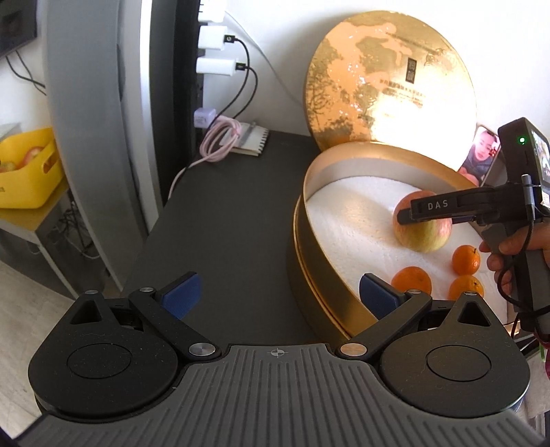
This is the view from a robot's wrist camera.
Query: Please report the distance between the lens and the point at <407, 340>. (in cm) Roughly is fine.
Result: 6
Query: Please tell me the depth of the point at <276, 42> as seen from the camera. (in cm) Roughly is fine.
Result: 41
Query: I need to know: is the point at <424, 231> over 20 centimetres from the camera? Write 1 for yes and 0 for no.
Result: 1
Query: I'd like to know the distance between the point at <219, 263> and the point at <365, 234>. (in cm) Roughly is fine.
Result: 18
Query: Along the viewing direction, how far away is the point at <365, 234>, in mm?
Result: 319
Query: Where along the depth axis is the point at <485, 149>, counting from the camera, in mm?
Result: 468
